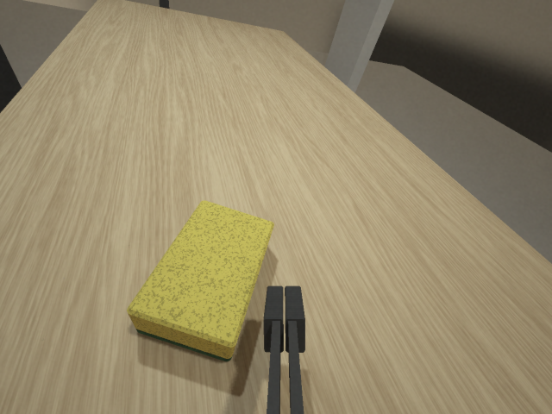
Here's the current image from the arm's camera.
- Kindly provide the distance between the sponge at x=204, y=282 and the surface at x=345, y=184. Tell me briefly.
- They're about 22.9 cm apart.
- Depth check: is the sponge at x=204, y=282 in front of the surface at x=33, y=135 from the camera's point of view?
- yes
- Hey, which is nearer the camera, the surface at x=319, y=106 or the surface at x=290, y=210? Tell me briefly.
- The surface at x=290, y=210, by the look of it.
